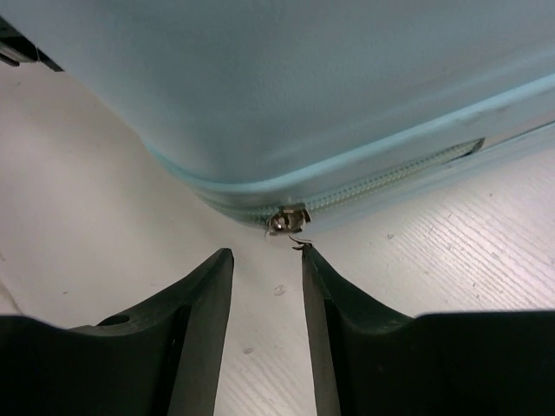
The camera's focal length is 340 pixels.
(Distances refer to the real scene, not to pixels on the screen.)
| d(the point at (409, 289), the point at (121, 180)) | 229 mm |
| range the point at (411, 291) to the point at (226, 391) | 140 mm |
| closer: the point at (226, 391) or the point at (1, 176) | the point at (226, 391) |
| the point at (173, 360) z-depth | 67 mm |
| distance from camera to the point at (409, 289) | 222 mm |
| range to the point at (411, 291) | 222 mm |
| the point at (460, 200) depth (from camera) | 227 mm |
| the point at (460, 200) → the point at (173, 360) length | 217 mm |
